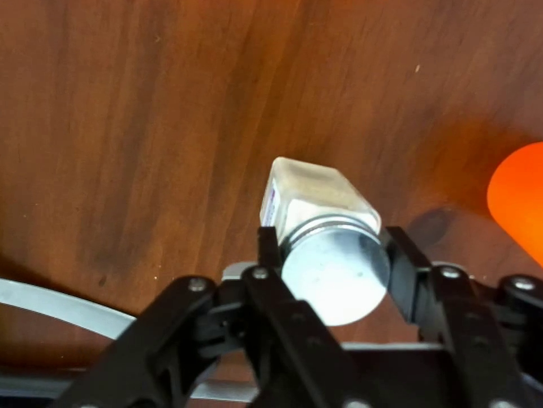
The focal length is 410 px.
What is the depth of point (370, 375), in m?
0.087
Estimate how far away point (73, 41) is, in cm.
22.2
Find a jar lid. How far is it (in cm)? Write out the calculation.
Location: (336, 268)
Endpoints: (303, 223), (370, 311)
Size in the image = √((370 - 303)² + (311 - 223)²) = 111 px
Real size ≈ 4.3 cm
Depth = focal length × real size / size in the image = 410 × 4.3 / 111 = 15.9 cm
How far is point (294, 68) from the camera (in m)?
0.230
